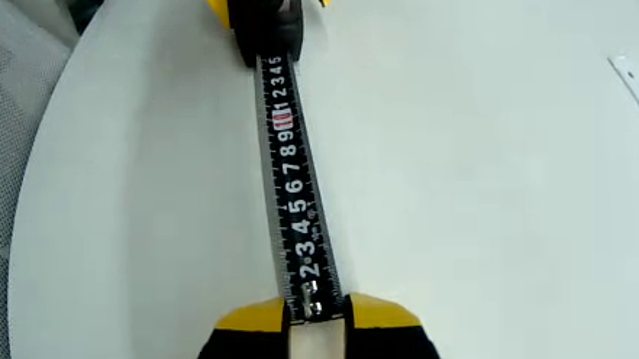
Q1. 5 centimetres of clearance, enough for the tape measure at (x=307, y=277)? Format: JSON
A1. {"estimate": true}

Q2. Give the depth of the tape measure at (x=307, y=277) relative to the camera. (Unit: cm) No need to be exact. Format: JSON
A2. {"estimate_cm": 11}

